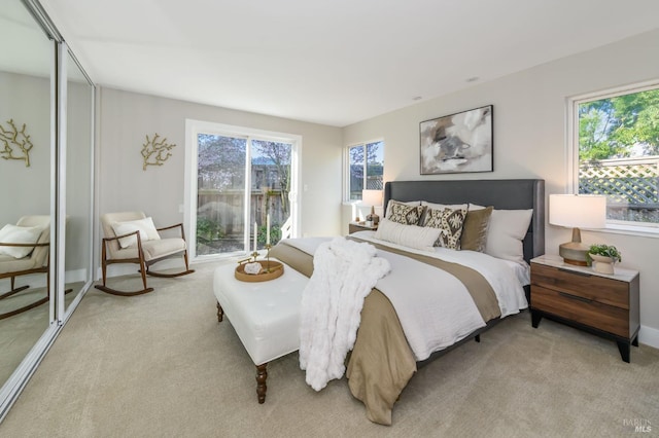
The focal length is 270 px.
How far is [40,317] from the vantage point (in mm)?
2061

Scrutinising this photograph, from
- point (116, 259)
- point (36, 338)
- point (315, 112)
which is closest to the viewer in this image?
point (36, 338)

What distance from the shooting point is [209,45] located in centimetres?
253

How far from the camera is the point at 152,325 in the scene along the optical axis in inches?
95.8

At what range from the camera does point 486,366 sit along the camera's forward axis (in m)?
1.90

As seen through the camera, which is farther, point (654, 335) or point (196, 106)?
point (196, 106)

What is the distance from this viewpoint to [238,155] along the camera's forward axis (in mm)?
4711

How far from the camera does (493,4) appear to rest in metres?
1.94

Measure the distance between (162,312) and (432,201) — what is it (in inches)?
132

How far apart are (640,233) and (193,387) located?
3563 millimetres

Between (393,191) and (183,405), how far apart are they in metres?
3.55

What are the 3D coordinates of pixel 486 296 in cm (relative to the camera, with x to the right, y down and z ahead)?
(116, 58, 203)

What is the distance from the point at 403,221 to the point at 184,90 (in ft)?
11.0

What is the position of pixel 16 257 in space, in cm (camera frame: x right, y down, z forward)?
(-199, 25, 174)

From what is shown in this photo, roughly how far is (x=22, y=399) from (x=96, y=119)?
329 centimetres

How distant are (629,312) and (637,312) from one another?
15.2 inches

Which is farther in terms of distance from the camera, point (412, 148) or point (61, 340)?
point (412, 148)

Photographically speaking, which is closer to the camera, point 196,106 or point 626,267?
point 626,267

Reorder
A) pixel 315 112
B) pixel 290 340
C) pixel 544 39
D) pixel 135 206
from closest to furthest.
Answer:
pixel 290 340, pixel 544 39, pixel 135 206, pixel 315 112

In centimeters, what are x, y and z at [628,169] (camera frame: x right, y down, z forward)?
(263, -44, 241)

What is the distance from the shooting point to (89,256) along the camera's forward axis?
132 inches

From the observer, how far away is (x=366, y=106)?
13.9 feet

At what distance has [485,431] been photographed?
1.38 m
